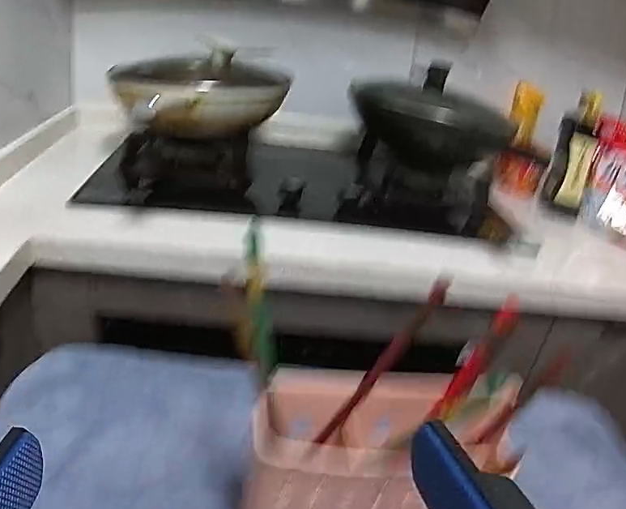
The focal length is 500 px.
- What is the true 3D distance from point (158,264) to point (48,62)? Give it in centimetres.
= 58.5
- Say how far point (317,323) is from point (516,367). Give it in centimetres.
= 36.2
- Give the depth of point (215,299) relative to the camera. Give it in centimetres.
= 65.4
- Which object lies further away from the lens, point (516,367) or point (616,205)?
= point (616,205)
- Work out which of point (48,62) and point (158,264) is closer to the camera.
= point (158,264)
- Can you estimate how far point (118,320) is from point (616,205)? Give it in centimetres.
= 101.2
- how far away is point (317,323) from the camera in this shot
Give it in centimetres.
= 68.8
